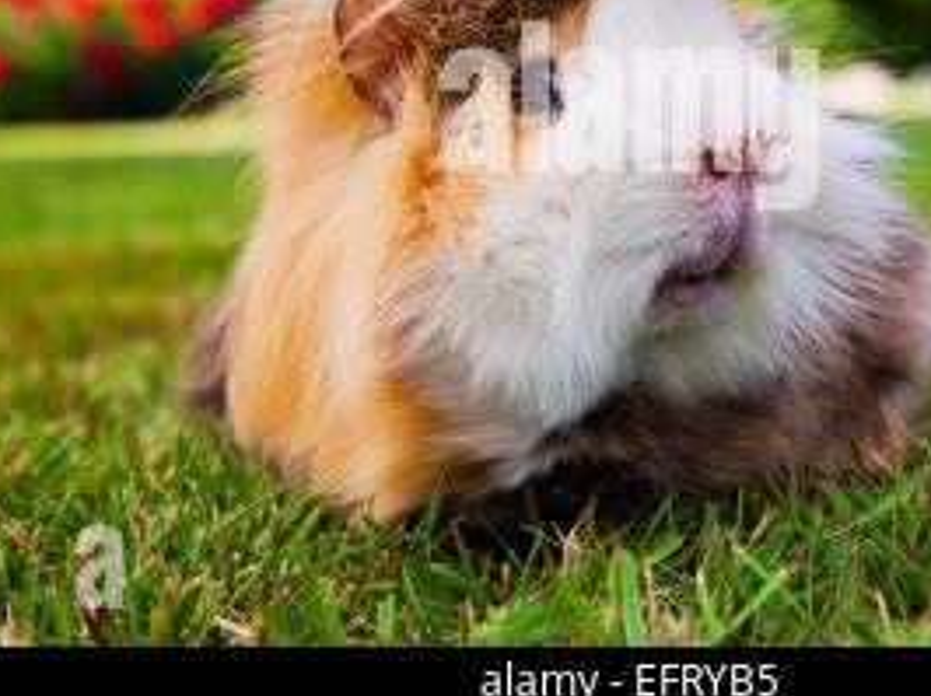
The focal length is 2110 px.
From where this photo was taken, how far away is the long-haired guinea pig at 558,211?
It's about 45 cm away.
